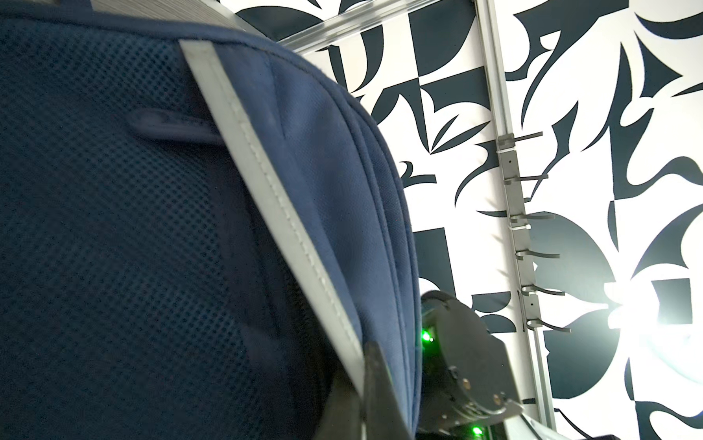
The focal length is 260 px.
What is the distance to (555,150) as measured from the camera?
1.745 ft

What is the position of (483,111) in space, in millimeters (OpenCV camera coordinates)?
(287, -221, 559)

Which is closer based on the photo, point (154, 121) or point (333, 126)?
point (154, 121)

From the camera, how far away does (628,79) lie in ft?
1.563

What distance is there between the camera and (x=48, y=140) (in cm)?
6.8

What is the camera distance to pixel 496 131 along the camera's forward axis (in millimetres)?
548

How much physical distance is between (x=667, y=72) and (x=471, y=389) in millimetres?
696

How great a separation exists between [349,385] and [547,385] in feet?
2.556

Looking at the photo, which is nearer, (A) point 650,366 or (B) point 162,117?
(B) point 162,117

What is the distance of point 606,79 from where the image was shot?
486 mm

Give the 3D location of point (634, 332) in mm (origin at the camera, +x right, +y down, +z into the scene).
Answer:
(599, 222, 553)

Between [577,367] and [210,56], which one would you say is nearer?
[210,56]

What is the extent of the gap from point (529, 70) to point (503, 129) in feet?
0.385

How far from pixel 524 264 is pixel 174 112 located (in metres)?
0.666

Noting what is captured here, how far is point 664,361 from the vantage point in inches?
21.58

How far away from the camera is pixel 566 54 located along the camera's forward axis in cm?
49.6

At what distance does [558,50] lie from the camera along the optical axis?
1.635ft
